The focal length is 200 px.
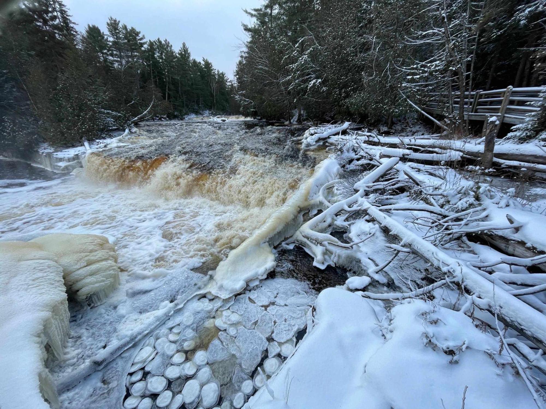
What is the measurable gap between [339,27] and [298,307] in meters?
11.4

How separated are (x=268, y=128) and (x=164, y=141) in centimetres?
563

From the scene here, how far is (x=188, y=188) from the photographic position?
20.7 feet

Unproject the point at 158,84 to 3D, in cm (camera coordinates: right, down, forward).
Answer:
(-1707, -1785, 3023)

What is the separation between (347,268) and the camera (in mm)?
3234

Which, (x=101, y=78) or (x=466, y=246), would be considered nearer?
(x=466, y=246)

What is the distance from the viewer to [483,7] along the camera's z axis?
624 centimetres

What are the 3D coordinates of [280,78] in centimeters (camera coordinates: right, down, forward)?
(46, -741, 1195)

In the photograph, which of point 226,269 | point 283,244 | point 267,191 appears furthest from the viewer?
point 267,191

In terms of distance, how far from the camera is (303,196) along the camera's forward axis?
14.6 ft

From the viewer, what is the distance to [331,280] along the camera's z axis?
312 centimetres

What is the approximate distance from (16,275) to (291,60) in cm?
1366

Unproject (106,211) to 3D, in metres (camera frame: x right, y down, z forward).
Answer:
(-4.68, 0.20, 5.72)

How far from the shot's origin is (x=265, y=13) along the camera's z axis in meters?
19.0

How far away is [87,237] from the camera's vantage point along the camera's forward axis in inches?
143

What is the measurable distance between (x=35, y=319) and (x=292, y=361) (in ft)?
8.16

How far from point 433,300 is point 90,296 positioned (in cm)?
425

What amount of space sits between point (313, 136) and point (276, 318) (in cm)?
626

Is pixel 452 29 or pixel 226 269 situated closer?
pixel 226 269

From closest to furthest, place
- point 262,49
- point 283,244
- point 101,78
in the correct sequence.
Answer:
point 283,244 → point 262,49 → point 101,78

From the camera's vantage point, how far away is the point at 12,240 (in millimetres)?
3811

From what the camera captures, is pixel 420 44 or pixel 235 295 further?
pixel 420 44

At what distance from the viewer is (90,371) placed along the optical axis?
2.09 meters
